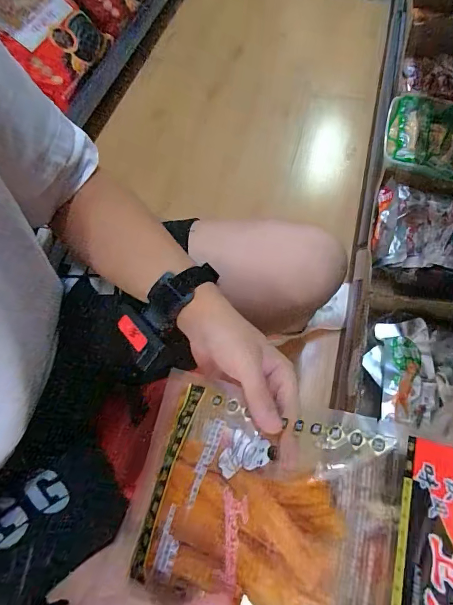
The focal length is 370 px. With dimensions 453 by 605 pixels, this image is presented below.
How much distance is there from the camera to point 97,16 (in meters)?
0.934

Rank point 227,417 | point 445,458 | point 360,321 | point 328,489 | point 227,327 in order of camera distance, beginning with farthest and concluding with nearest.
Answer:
point 360,321, point 227,327, point 227,417, point 328,489, point 445,458

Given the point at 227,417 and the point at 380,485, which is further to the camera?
the point at 227,417

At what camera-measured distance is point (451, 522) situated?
0.215m

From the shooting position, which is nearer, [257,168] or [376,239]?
[376,239]

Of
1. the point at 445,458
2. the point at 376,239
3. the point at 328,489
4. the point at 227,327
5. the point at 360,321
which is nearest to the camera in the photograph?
the point at 445,458

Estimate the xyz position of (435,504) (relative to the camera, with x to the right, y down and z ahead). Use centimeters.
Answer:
(12.0, 11.2, 22.1)

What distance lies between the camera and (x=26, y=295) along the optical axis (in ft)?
1.068

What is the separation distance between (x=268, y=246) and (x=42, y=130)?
0.788 ft

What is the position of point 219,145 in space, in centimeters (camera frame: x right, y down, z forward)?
(-2.6, -62.9, 140.6)

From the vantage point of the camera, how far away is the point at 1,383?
1.114ft

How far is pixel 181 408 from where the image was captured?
1.096ft

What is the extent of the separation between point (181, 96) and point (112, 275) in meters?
1.160

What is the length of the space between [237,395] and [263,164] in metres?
1.241

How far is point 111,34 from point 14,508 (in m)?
1.074

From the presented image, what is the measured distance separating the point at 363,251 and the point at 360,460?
23.38 inches

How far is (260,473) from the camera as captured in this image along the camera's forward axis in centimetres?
27.9

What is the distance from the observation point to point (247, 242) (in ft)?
1.409

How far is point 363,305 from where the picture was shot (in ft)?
1.978

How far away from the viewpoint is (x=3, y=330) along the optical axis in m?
0.318

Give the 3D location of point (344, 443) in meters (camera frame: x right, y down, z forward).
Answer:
(0.081, 0.090, 0.261)

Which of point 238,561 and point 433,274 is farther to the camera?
point 433,274

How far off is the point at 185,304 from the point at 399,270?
47.7cm
